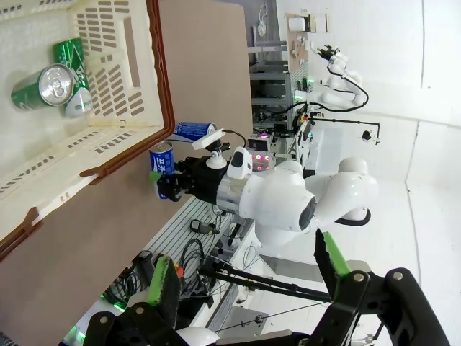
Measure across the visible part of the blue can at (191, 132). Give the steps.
True span ≈ 4.8 cm
Opposite edges: (191, 141), (192, 122)
Apparent span = √((192 − 191)² + (141 − 122)²) = 19 px
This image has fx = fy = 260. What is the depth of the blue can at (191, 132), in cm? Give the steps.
Depth = focal length × true span ÷ apparent span = 260 × 4.8 ÷ 19 = 65.7 cm
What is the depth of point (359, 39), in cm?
348.7
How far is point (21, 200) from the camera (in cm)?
22.2
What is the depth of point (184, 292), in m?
1.114
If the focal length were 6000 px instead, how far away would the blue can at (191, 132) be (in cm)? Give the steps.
Depth = focal length × true span ÷ apparent span = 6000 × 4.8 ÷ 19 = 1515.8 cm
